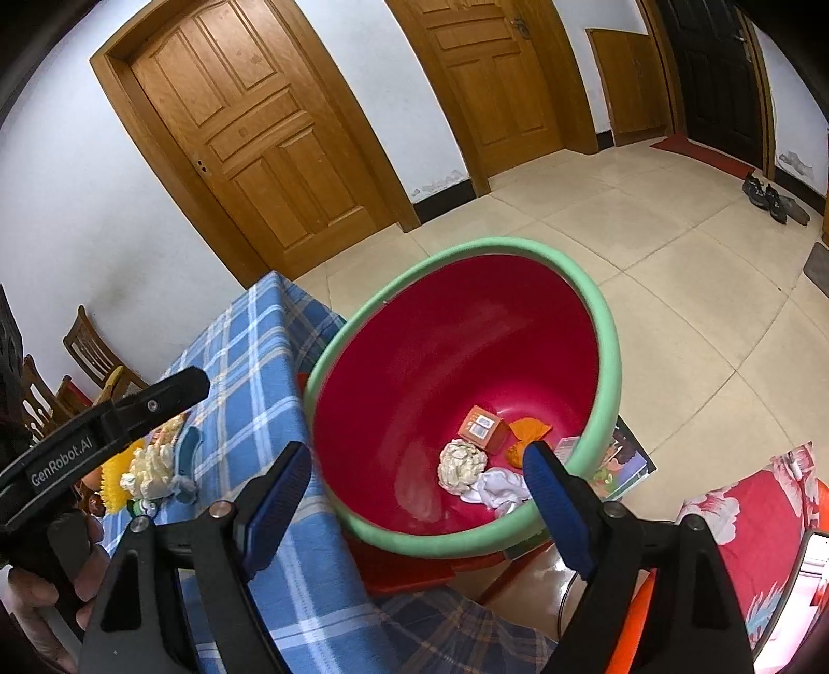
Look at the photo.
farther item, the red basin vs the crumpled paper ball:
crumpled paper ball
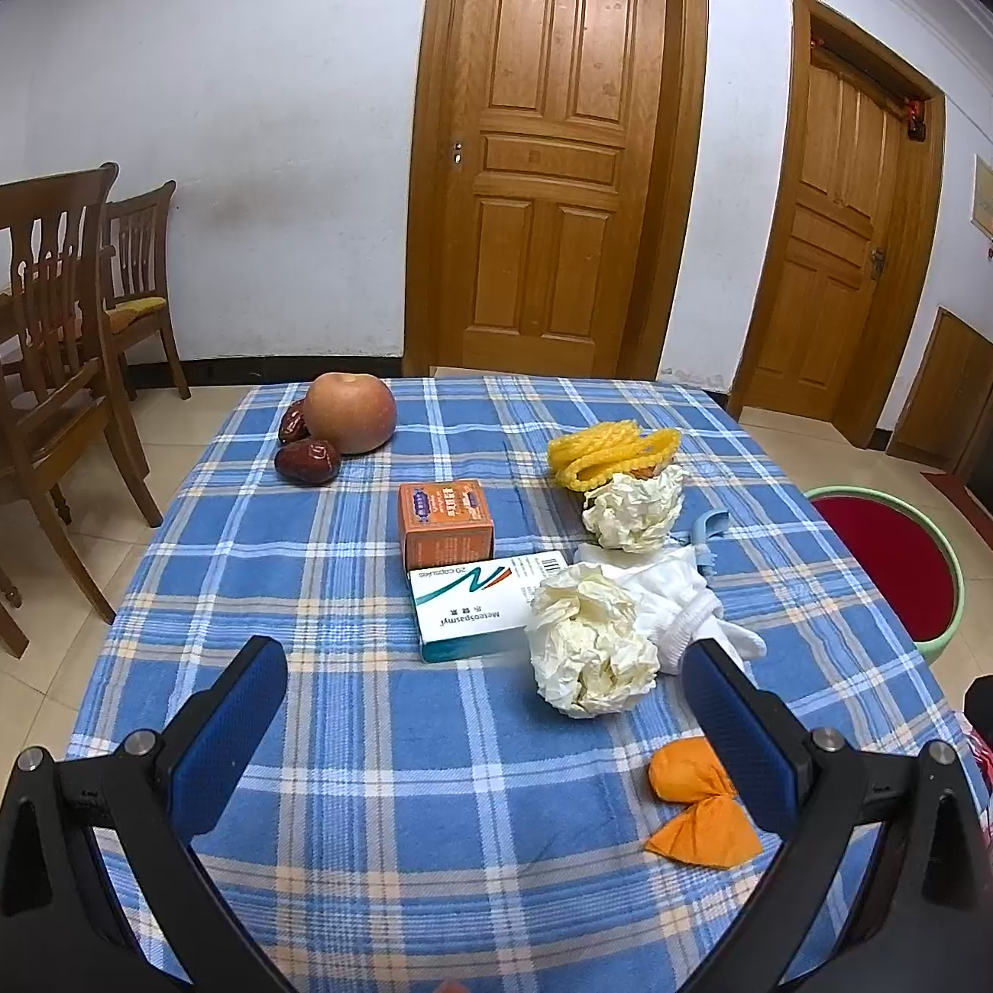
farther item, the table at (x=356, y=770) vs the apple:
apple
